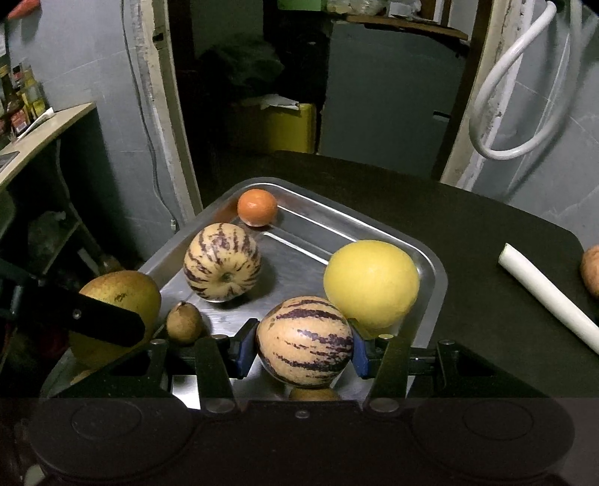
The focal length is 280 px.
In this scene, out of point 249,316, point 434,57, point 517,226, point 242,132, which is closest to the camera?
point 249,316

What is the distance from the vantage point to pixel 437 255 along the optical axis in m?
0.236

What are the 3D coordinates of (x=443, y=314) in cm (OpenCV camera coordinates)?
(11.3, 4.5, 20.1)

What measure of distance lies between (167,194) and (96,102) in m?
0.384

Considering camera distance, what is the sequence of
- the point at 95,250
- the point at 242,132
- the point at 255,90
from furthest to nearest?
the point at 242,132, the point at 255,90, the point at 95,250

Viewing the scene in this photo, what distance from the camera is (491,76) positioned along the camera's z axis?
10.52 inches

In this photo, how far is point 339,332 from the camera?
4.82 inches

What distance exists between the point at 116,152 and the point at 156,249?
480 mm

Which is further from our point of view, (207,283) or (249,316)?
(249,316)

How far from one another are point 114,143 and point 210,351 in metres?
0.860

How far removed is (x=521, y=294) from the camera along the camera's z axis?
8.33 inches

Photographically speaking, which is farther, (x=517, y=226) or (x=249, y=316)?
(x=517, y=226)

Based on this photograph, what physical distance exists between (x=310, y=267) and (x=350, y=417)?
0.574 feet

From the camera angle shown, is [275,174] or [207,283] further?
[275,174]

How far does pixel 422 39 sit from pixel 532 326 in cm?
85.1

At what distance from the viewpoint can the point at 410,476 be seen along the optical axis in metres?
0.032

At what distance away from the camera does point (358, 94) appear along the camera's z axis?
0.799 meters

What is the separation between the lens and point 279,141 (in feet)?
4.907

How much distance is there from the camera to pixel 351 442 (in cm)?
4.3

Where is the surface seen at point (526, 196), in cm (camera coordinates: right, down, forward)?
(47.4, -13.0, 44.2)

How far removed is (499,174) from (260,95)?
1271mm

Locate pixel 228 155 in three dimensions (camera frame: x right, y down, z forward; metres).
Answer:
(-0.446, -0.620, 1.582)

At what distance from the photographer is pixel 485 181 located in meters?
0.531
